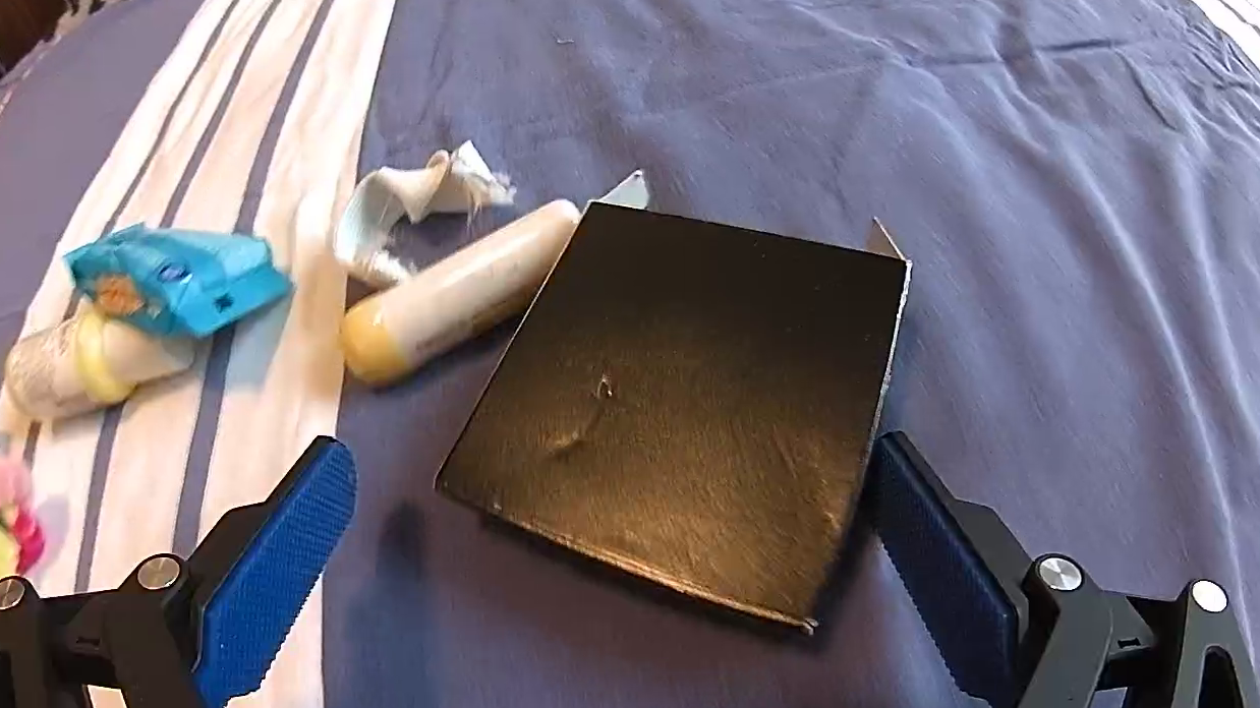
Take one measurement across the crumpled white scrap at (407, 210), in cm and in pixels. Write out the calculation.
Physical span ≈ 4.8 cm
Opposite edges: (337, 260), (483, 159)
Span in the image = √((483 − 337)² + (260 − 159)²) = 178 px
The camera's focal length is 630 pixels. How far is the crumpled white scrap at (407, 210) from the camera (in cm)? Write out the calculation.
Distance = focal length × physical span / span in the image = 630 × 4.8 / 178 = 17.0 cm
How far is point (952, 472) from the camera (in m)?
0.10
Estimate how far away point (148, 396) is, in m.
0.16
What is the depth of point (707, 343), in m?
0.12
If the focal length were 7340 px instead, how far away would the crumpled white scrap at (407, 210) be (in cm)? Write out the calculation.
Distance = focal length × physical span / span in the image = 7340 × 4.8 / 178 = 197.9 cm
